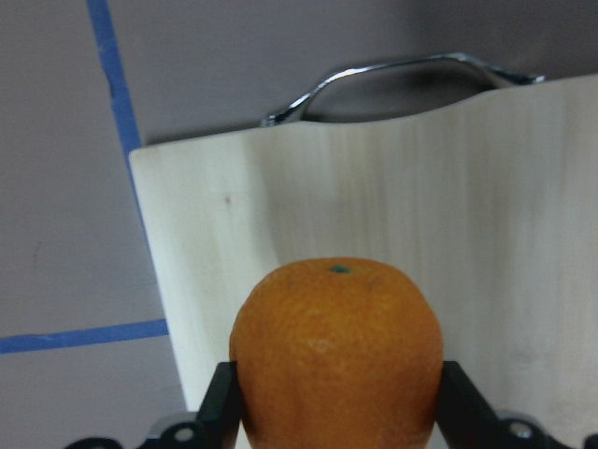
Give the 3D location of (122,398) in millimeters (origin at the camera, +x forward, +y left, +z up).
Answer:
(257, 106, -102)

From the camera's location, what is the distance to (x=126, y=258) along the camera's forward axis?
0.757 feet

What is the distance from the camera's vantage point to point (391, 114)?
0.637 feet

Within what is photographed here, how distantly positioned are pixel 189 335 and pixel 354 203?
113 millimetres

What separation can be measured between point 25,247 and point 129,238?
0.061 metres

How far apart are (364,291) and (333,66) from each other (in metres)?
0.108

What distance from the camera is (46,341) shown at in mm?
251

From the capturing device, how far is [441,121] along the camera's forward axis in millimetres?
188

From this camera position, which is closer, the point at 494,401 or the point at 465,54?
the point at 465,54

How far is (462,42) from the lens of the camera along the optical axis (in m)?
0.185

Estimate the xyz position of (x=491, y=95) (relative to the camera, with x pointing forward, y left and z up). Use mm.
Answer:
(183, -80, 55)

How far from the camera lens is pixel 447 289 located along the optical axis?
20.7cm

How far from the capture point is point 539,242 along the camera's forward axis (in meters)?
0.196

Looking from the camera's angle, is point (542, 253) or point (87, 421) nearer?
point (542, 253)

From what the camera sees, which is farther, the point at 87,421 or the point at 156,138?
the point at 87,421

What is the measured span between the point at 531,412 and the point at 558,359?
0.033 meters

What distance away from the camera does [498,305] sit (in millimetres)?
206

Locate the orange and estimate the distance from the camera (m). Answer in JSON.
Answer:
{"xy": [336, 355], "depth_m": 0.121}
